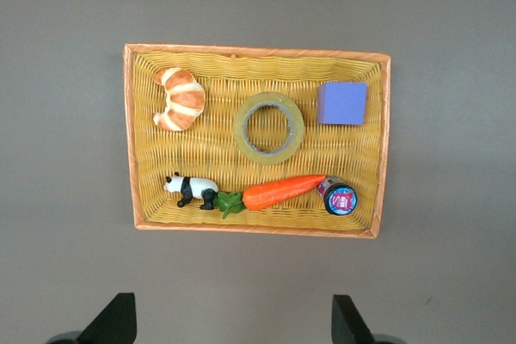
Q1. Which way do you tap the croissant at <186, 98>, right or left in this view, to open the gap between it and the tape at <264, 99>?
[A] left [B] right
A1. A

Q2. Starting at the tape at <264, 99> in the picture, which direction, right or left, leads horizontally to the croissant at <186, 98>?
[A] right [B] left
A2. B

